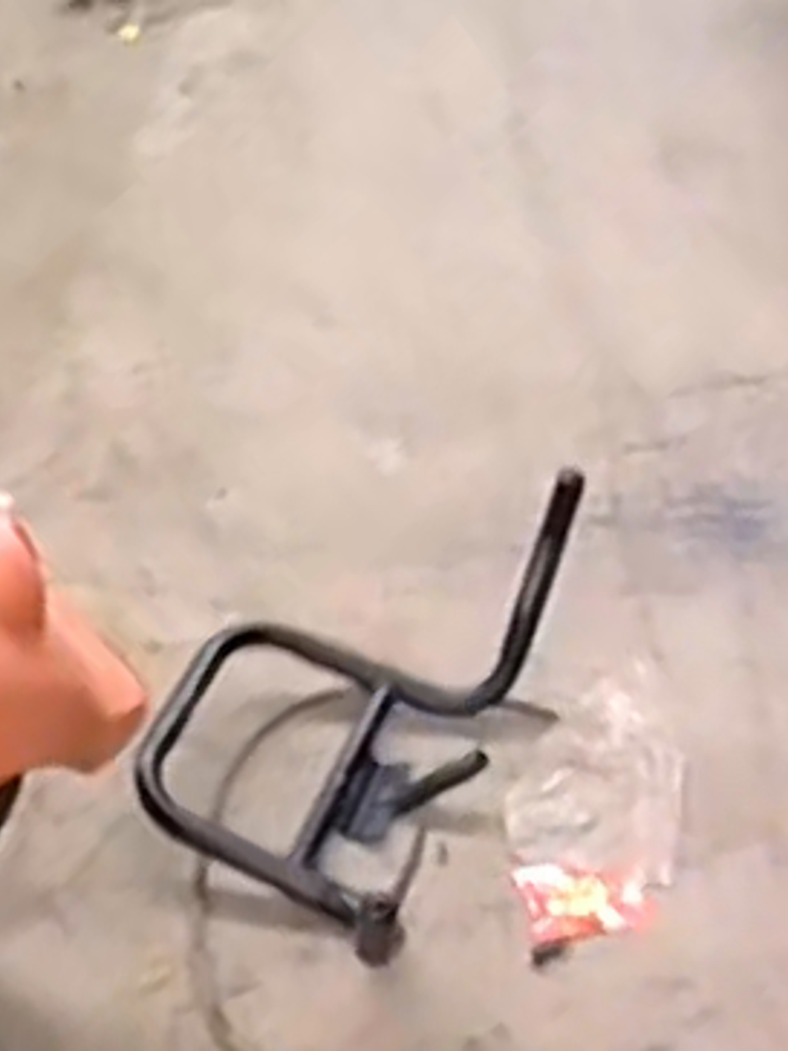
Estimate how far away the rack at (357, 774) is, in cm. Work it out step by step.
Endpoints: (585, 479), (356, 949)
True size ≈ 32.1 cm
Size in pixels = sqrt((585 - 356)^2 + (949 - 479)^2) = 523 px
Focal length ≈ 1640 px
Depth = focal length * true size / size in pixels = 1640 * 32.1 / 523 = 100.7 cm
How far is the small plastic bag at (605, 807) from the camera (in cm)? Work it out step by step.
Endpoints: (601, 677), (600, 935)
True size ≈ 15.9 cm
Size in pixels = sqrt((601 - 600)^2 + (935 - 677)^2) = 258 px
Depth = focal length * true size / size in pixels = 1640 * 15.9 / 258 = 101.1 cm
